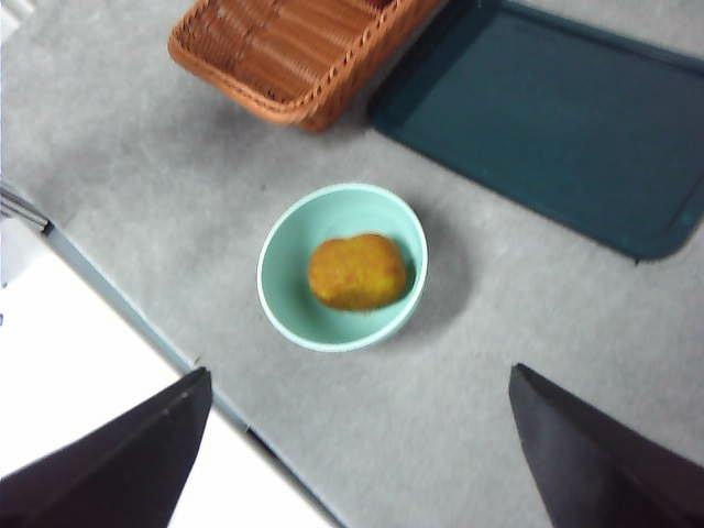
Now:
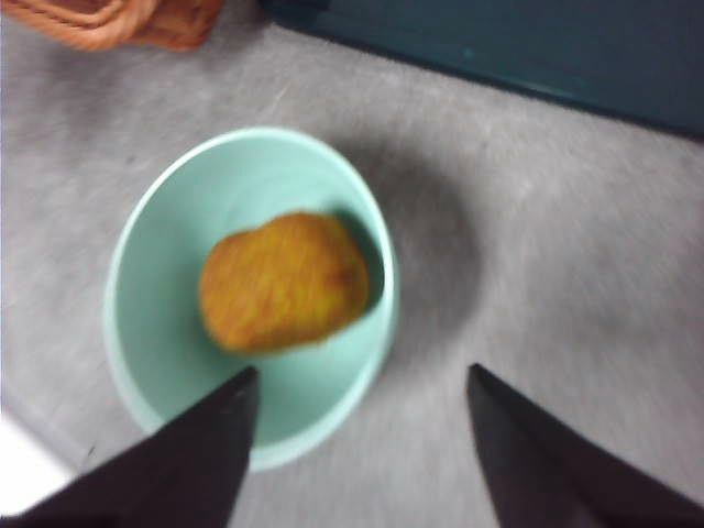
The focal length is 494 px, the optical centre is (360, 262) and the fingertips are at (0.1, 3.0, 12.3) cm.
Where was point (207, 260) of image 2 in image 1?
[315, 250]
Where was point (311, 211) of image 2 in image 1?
[382, 234]
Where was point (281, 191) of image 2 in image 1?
[363, 222]
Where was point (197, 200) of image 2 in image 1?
[315, 218]
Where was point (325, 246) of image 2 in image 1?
[388, 253]
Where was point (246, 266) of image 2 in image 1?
[341, 255]
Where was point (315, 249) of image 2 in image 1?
[382, 252]
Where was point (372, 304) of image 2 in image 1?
[404, 294]
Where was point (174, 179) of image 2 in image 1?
[311, 203]
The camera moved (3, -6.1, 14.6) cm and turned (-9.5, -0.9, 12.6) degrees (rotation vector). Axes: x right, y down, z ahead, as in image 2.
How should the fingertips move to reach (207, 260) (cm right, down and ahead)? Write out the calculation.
In image 1: (315, 250)
Lens distortion: small
With the camera's turn undone = (315, 250) rotated by (9.5, 0.9, -12.6) degrees = (311, 177)
Parallax in x = 311 - 207 = 104 px
Pixels from centre = 311 - 360 = -49 px
Depth = (focal length · move right - pixels from centre · move ahead) / parallax = (494 · 3 - (-49) · 14.6) / 104 = (1482 - (-715.4)) / 104 = 2197.4 / 104 = 21.1 cm
Right of the camera = (x - centre x) · depth / focal length = (207 - 360) · 21.1 / 494 = -6.5 cm
Down from the camera = (y - centre y) · depth / focal length = (260 - 262) · 21.1 / 494 = -0.1 cm
From the fingertips = (right, down, depth) - fingertips = (-6.5, -0.1, 21.1) - (0.1, 3.0, 12.3) = (-6.6, -3.1, 8.8) cm
Would closing now pinch that exact spot? no
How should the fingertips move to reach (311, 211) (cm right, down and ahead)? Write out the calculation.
In image 1: (382, 234)
Lens distortion: small
With the camera's turn undone = (382, 234) rotated by (9.5, 0.9, -12.6) degrees = (374, 146)
Parallax in y = 146 - 211 = -65 px
Pixels from centre = 146 - 262 = -116 px
Depth = (focal length · move down - pixels from centre · move ahead) / parallax = (494 · (-6.1) - (-116) · 14.6) / (-65) = (-3013.4 - (-1693.6)) / (-65) = -1319.8 / (-65) = 20.3 cm
Right of the camera = (x - centre x) · depth / focal length = (311 - 360) · 20.3 / 494 = -2.0 cm
Down from the camera = (y - centre y) · depth / focal length = (211 - 262) · 20.3 / 494 = -2.1 cm
From the fingertips = (right, down, depth) - fingertips = (-2.0, -2.1, 20.3) - (0.1, 3.0, 12.3) = (-2.1, -5.1, 8.0) cm
Would closing now pinch that exact spot? no
